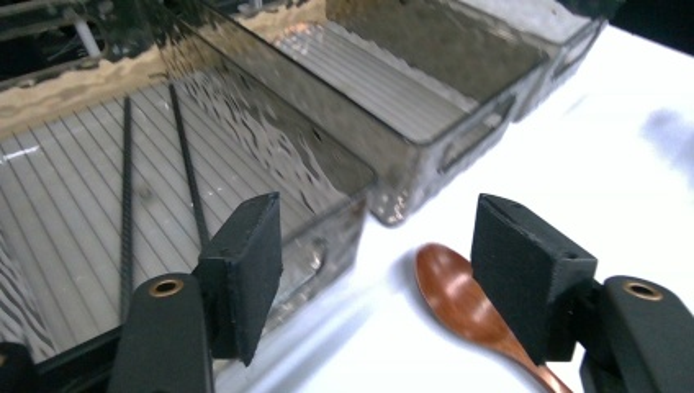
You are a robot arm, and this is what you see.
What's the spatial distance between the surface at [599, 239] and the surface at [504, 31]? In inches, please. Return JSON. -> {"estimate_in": 6.7}
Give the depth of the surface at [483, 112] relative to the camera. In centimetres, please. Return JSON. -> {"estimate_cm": 20.9}
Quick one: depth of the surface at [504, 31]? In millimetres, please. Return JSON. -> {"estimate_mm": 272}
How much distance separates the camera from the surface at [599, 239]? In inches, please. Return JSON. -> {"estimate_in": 9.9}
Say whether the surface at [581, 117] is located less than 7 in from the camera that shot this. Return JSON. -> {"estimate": false}
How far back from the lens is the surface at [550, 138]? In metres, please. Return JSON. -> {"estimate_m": 0.320}
